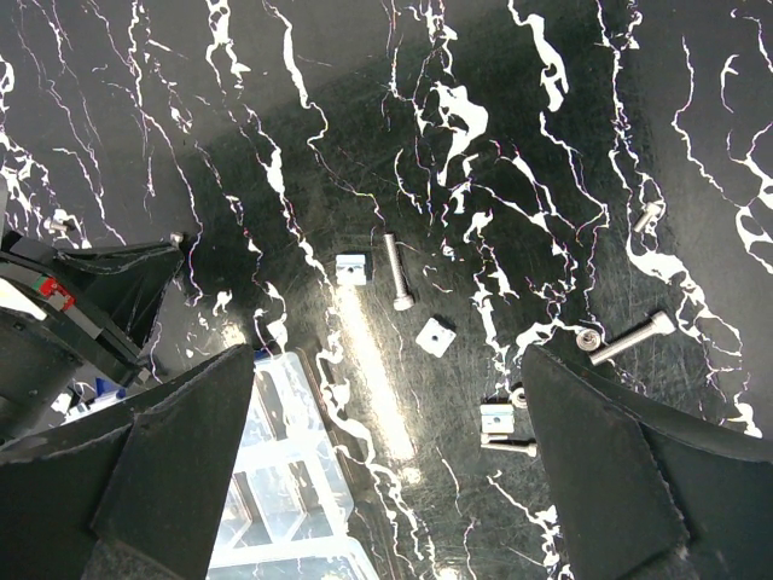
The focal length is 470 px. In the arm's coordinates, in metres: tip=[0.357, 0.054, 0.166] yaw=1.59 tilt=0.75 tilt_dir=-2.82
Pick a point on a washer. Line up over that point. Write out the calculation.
Washer: pixel (588, 341)
Spot straight below the gripper: (455, 286)
Offset right in the picture ≈ 0.080 m
Offset up in the picture ≈ -0.031 m
Picture right, in the arm's axes = (cos(yaw), sin(yaw)) = (cos(1.59), sin(1.59)) = (-0.019, 1.000)
Picture up, in the arm's axes = (-sin(yaw), cos(yaw)) = (-1.000, -0.019)
Move = offset right * picture right + offset up * picture up = 0.080 * (-0.019, 1.000) + (-0.031) * (-1.000, -0.019) = (0.029, 0.081) m
New position = tip + move = (0.357, 0.054) + (0.029, 0.081) = (0.386, 0.135) m
Distance to move = sqrt(0.029^2 + 0.081^2) = 0.086 m
Lined up before moving (within 0.02 m)? 0.086 >= 0.02, so no
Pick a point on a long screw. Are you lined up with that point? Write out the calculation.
Long screw: pixel (629, 338)
Spot straight below the gripper: (455, 286)
Offset right in the picture ≈ 0.102 m
Offset up in the picture ≈ -0.027 m
Picture right, in the arm's axes = (cos(yaw), sin(yaw)) = (cos(1.59), sin(1.59)) = (-0.019, 1.000)
Picture up, in the arm's axes = (-sin(yaw), cos(yaw)) = (-1.000, -0.019)
Move = offset right * picture right + offset up * picture up = 0.102 * (-0.019, 1.000) + (-0.027) * (-1.000, -0.019) = (0.025, 0.103) m
New position = tip + move = (0.357, 0.054) + (0.025, 0.103) = (0.382, 0.157) m
Distance to move = sqrt(0.025^2 + 0.103^2) = 0.106 m
Lined up (within 0.02 m)? 0.106 >= 0.02, so no
